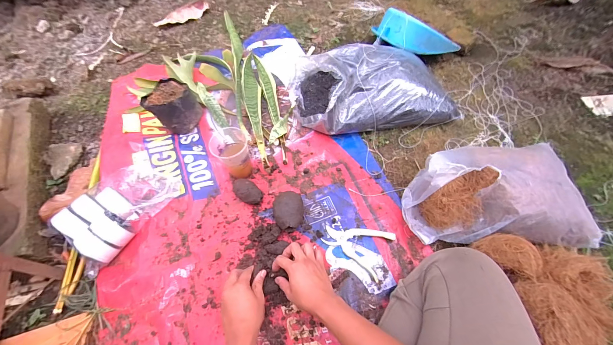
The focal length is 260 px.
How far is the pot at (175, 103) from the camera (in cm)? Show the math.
Edges: (154, 87), (197, 125)
Real size parallel to the image plane ≈ 17.8 cm
Apparent size = √((197 - 154)² + (125 - 87)²) = 57 px
Depth = focal length × real size / apparent size = 260 × 17.8 / 57 = 81.2 cm
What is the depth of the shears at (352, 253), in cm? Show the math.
Edges: (326, 225), (378, 283)
Real size parallel to the image plane ≈ 17.6 cm
Apparent size = √((378 - 326)² + (283 - 225)²) = 78 px
Depth = focal length × real size / apparent size = 260 × 17.6 / 78 = 58.7 cm
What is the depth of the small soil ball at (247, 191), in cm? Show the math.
Edges: (233, 180), (260, 202)
Real size parallel to the image plane ≈ 8.7 cm
Apparent size = √((260 - 233)² + (202 - 180)²) = 35 px
Depth = focal length × real size / apparent size = 260 × 8.7 / 35 = 64.6 cm
